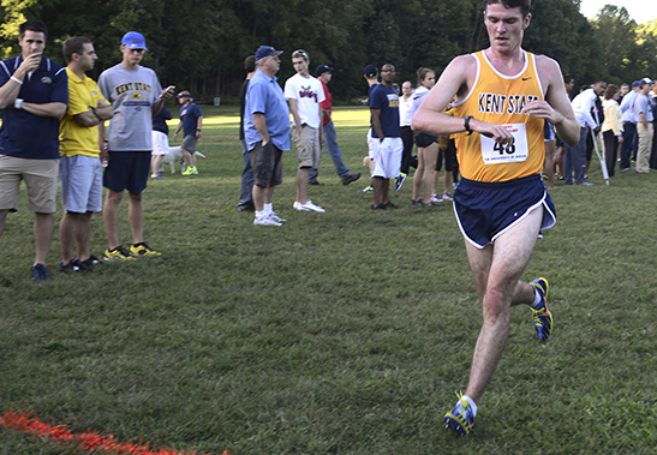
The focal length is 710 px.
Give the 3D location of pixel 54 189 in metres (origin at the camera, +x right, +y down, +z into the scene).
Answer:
(-2.48, -0.35, 6.44)

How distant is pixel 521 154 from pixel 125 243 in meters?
5.64

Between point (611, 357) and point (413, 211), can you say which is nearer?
point (611, 357)

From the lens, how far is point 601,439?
11.1ft

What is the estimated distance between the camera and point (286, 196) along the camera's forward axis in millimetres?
12118

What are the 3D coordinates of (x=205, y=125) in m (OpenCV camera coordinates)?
(-5.79, -4.83, 33.53)

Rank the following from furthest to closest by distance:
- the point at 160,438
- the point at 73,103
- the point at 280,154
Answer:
1. the point at 280,154
2. the point at 73,103
3. the point at 160,438

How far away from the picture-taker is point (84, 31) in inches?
1822

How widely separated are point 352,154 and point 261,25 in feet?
163

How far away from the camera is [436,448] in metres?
3.34

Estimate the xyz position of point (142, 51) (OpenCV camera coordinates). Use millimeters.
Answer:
(-1882, -1785, 7172)

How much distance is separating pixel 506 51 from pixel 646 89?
14184mm

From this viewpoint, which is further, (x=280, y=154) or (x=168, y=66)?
(x=168, y=66)

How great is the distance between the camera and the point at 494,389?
158 inches

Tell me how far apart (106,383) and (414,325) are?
2217mm

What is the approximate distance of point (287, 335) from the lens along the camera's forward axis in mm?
4968

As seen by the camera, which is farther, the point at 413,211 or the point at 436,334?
the point at 413,211

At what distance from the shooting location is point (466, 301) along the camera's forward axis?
5.80m

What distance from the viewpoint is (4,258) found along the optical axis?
719 centimetres

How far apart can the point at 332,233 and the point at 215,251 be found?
1.65m

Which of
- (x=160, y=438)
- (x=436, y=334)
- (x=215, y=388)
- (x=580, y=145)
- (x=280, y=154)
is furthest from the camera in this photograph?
(x=580, y=145)

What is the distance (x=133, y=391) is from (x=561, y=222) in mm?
7048

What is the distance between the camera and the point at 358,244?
8.18 metres
